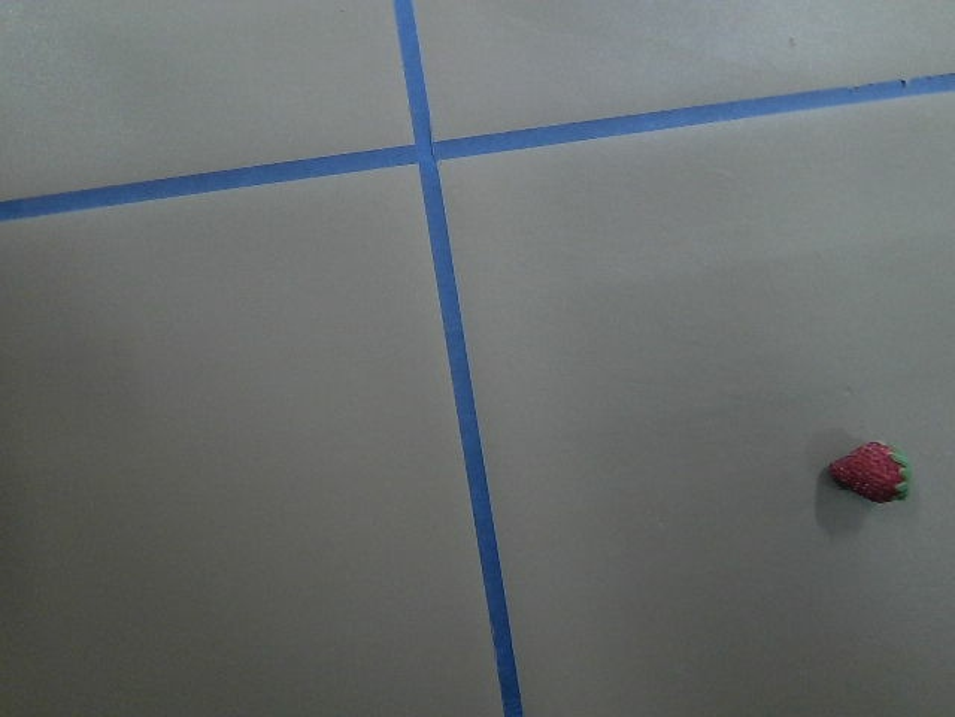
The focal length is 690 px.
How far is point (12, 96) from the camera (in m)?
0.35
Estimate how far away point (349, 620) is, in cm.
35.8
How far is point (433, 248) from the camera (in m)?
0.36
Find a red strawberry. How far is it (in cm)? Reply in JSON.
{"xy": [873, 471], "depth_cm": 34.9}
